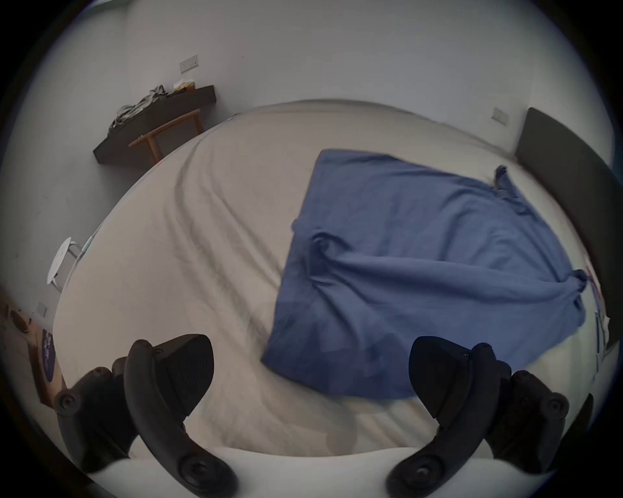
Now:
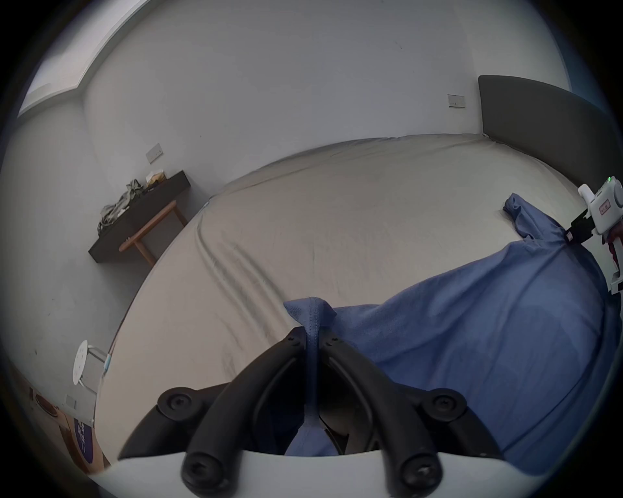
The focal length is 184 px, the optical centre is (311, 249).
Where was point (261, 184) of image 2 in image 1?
[292, 112]
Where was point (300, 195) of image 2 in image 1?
[332, 126]
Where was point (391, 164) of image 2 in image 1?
[422, 134]
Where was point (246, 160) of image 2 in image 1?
[280, 91]
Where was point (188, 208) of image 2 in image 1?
[208, 120]
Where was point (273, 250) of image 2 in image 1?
[298, 153]
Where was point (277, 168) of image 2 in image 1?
[310, 105]
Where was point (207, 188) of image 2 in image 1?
[232, 107]
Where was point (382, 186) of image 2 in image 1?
[410, 143]
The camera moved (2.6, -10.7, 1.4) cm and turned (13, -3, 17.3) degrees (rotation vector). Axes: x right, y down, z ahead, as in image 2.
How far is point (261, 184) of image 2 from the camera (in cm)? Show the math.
Same point in image 1: (292, 112)
Lens distortion: too large to triangulate
Depth ≈ 80.1 cm
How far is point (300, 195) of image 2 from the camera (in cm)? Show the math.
Same point in image 1: (332, 126)
Lens distortion: too large to triangulate
Depth ≈ 56.3 cm
